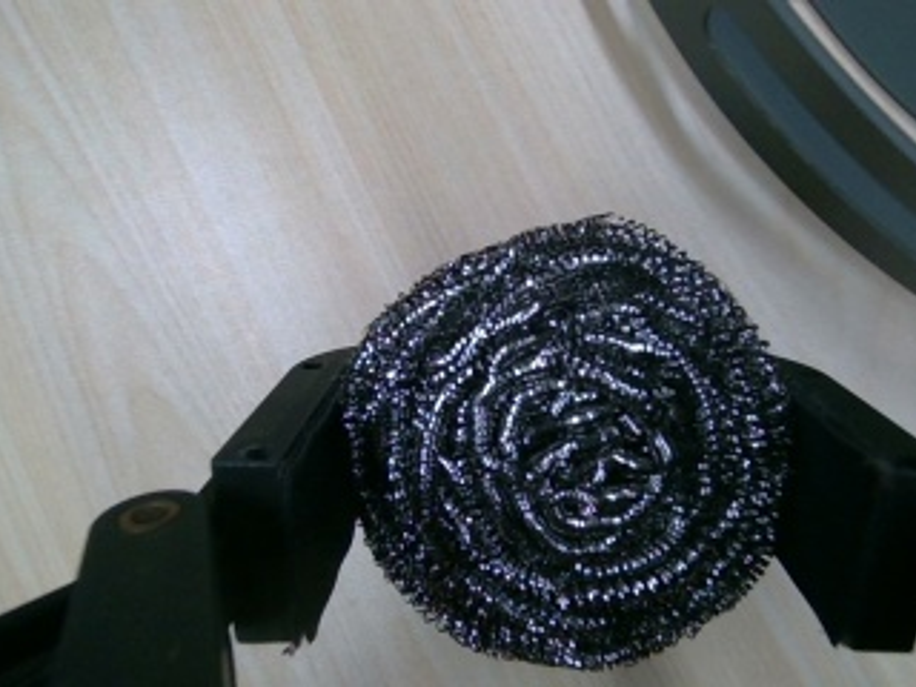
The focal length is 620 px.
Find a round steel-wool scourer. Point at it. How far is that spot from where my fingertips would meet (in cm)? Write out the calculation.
Where the fingertips would meet: pixel (537, 379), depth ≈ 11.2 cm
Round steel-wool scourer: pixel (568, 402), depth ≈ 7.5 cm
Forward = object depth - fingertip depth = 7.5 - 11.2 = -3.7 cm
Right of the fingertips ≈ 0.1 cm
Down from the fingertips ≈ 0.1 cm
Total distance = sqrt(forward^2 + right^2 + down^2) = sqrt((-3.7)^2 + 0.1^2 + 0.1^2) = 3.7 cm
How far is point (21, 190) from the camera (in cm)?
16.4
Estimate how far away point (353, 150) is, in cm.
16.2
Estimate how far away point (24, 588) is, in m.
0.161
